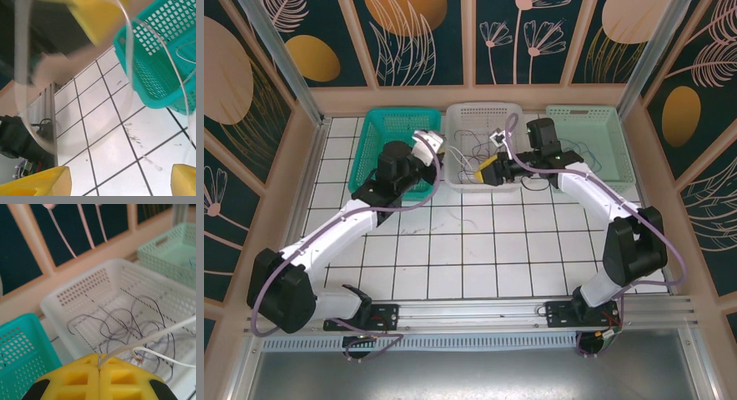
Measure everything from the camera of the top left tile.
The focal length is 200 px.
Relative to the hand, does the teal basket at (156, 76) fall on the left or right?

right

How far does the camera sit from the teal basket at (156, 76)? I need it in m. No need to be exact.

0.43 metres

